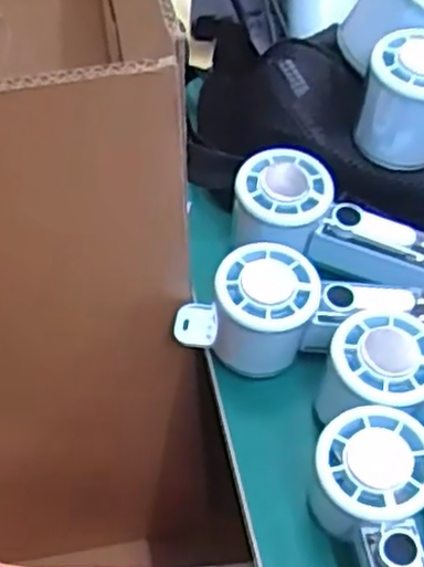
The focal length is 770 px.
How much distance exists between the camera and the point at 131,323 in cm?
46.9

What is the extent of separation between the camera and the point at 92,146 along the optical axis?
0.36m

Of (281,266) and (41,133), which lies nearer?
(41,133)

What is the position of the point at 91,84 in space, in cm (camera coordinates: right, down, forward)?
(-5.2, -8.4, 34.5)

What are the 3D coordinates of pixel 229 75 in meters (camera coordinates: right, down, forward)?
(0.011, -0.137, 0.543)

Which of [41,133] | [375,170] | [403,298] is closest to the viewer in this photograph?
[41,133]

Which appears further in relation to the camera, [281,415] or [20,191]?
[281,415]

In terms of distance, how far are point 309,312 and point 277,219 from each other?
0.228ft

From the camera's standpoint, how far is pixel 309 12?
0.62m

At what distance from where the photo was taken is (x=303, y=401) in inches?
17.46

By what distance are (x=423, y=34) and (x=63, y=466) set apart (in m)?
0.38

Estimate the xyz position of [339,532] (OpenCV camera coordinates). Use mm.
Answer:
(68, 131, 391)

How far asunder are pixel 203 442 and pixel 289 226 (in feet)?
0.65

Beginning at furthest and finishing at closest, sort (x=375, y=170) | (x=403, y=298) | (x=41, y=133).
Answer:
(x=375, y=170), (x=403, y=298), (x=41, y=133)

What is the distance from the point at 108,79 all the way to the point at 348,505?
218mm

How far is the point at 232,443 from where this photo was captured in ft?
1.42

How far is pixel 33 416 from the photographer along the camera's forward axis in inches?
20.50

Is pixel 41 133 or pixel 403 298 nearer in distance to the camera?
pixel 41 133

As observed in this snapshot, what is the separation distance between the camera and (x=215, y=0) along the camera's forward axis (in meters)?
0.62

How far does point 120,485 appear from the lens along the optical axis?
1.931 ft

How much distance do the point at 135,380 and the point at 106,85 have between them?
0.23m

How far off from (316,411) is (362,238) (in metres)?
0.11

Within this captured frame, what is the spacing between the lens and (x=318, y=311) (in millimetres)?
425
